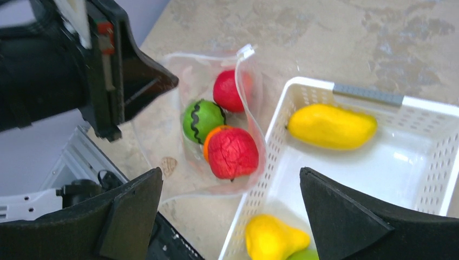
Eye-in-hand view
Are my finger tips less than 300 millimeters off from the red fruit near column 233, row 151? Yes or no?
yes

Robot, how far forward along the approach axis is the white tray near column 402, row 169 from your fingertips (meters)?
around 0.103 meters

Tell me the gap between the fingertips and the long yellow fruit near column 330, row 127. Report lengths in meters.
around 0.228 meters

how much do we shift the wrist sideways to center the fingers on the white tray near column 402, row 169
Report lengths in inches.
right by 9.3 inches

